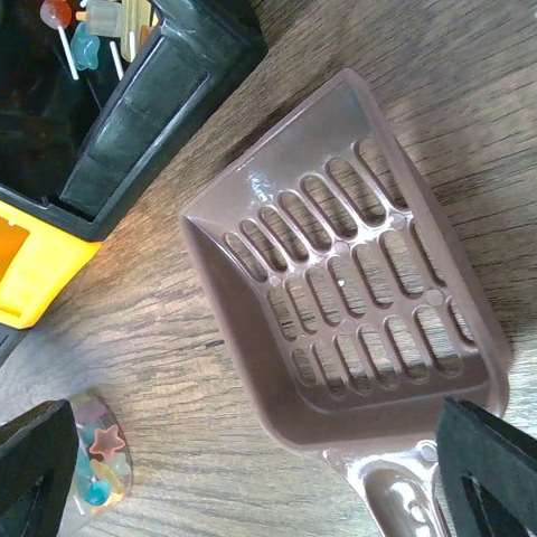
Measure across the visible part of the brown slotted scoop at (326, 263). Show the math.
True size ≈ 11.2 cm
Edge pixels: (265, 136), (434, 485)
Apparent size = √((434 - 265)² + (485 - 136)²) = 388 px
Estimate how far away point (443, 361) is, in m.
0.13
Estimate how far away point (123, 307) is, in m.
0.25
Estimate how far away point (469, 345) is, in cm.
12.5
